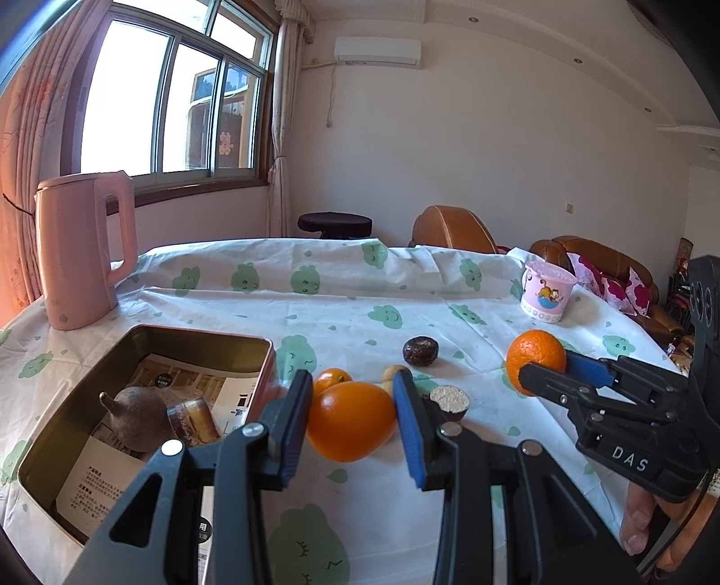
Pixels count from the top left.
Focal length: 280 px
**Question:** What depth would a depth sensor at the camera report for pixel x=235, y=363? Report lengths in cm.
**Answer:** 23 centimeters.

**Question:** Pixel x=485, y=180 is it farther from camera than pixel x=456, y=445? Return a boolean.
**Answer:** True

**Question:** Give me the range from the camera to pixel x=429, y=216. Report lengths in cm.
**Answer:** 163 centimeters.

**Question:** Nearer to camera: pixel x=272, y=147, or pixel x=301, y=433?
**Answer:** Pixel x=301, y=433.

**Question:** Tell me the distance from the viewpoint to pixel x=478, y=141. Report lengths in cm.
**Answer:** 196 centimeters.

